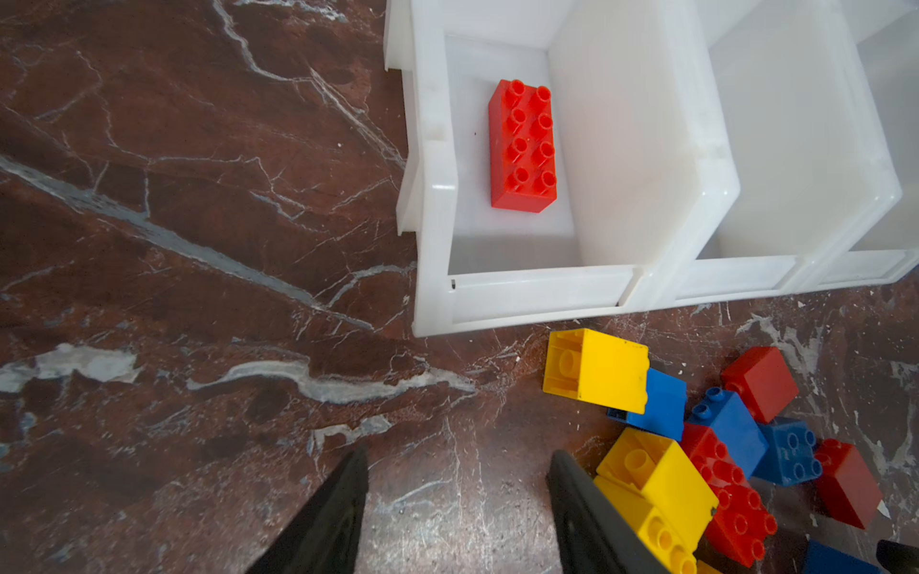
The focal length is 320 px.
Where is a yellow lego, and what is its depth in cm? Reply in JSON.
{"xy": [598, 365], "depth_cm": 15.6}
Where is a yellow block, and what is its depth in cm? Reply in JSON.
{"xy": [643, 517], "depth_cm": 14.4}
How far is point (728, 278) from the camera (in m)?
0.18
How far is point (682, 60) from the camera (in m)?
0.14
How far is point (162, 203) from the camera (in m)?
0.14
